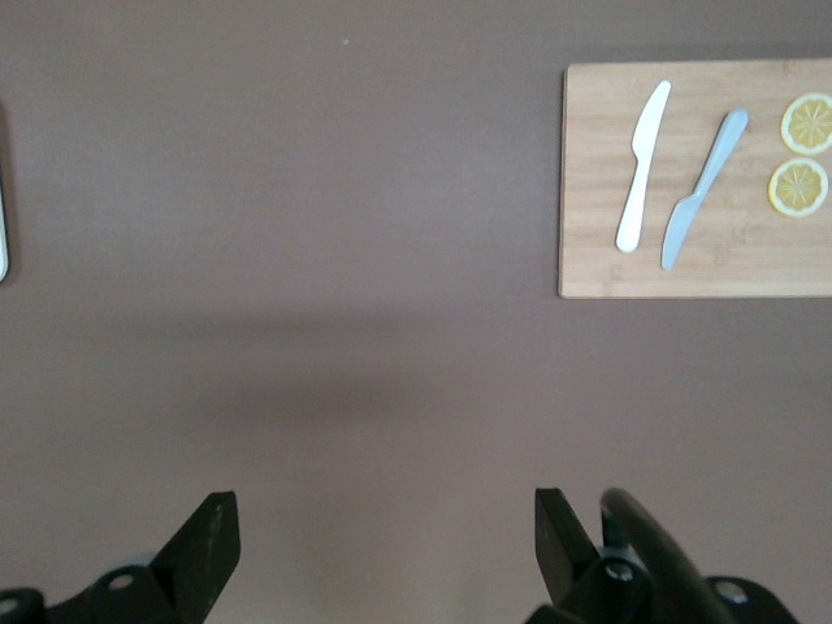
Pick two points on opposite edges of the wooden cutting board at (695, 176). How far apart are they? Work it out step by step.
True size ≈ 23.6 cm
Endpoints: (695, 63), (695, 295)
Apparent size = 295 − 63 = 232 px
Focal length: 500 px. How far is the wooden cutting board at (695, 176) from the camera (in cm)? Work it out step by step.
Depth = focal length × true size ÷ apparent size = 500 × 23.6 ÷ 232 = 50.9 cm
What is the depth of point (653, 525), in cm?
11.0
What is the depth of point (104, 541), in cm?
60.5
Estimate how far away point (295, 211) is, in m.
0.548
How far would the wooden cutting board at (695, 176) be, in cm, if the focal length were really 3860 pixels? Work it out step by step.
Depth = focal length × true size ÷ apparent size = 3860 × 23.6 ÷ 232 = 392.7 cm
